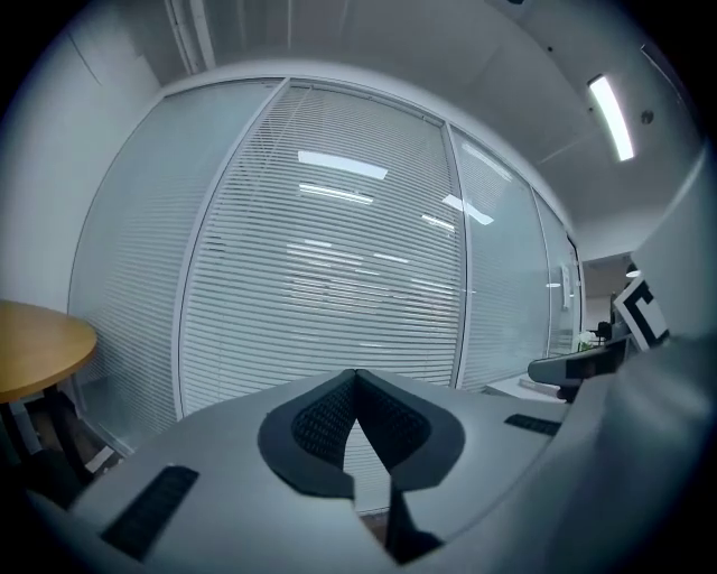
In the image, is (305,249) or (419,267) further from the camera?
(419,267)

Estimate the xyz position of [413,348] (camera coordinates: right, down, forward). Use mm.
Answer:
(204, 220, 570)

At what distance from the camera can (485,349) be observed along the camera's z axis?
64.6cm

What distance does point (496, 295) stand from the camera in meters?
0.697

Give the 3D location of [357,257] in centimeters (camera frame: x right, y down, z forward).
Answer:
(0.4, -9.8, 55.6)

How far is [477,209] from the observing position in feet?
2.427

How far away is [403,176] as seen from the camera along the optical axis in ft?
2.131

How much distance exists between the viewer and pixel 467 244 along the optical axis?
66.5 cm

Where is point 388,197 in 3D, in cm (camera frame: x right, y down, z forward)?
(12.3, -35.0, 61.4)

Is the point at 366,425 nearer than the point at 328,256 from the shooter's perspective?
Yes

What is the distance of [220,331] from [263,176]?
551 mm

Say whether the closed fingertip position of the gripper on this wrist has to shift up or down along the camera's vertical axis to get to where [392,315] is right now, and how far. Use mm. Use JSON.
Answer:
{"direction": "down", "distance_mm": 45}

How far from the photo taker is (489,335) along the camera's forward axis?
0.658 m

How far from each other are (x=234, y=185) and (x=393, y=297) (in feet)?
2.307

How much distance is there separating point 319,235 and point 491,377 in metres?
0.997

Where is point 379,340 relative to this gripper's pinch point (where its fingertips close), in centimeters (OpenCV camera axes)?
(6.6, 12.4, 43.2)

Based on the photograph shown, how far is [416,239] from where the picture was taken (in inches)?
24.47

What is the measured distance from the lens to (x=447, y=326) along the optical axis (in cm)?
61.6

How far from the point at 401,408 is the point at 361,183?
2.291 ft

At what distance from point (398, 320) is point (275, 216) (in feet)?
1.778

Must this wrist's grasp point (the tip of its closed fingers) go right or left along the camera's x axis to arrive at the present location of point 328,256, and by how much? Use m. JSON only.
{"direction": "left", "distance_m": 0.098}

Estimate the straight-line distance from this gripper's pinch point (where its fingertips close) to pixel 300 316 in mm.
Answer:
421

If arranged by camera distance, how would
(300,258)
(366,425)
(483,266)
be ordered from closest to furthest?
1. (366,425)
2. (300,258)
3. (483,266)

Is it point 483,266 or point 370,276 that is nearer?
point 370,276

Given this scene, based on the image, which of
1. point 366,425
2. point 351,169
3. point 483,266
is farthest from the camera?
point 483,266

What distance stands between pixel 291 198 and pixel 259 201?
113 millimetres

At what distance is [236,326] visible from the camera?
0.439 metres
